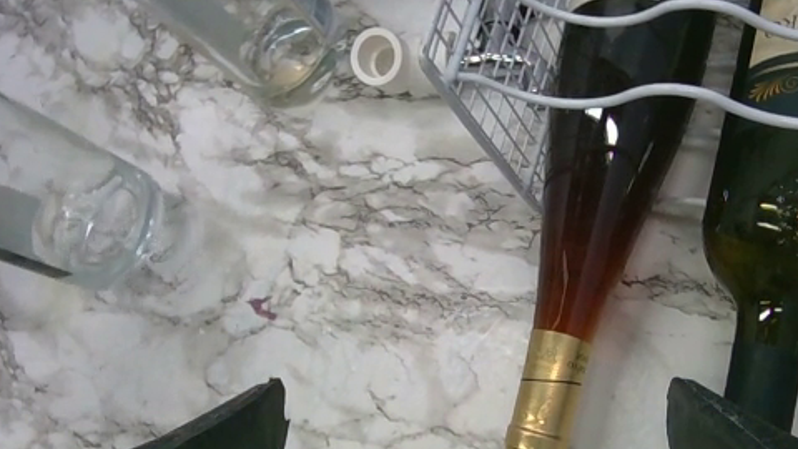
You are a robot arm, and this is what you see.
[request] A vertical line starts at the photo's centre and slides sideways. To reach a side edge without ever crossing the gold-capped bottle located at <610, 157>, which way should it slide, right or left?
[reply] left
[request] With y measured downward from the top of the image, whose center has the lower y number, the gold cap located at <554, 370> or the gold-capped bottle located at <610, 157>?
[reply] the gold-capped bottle
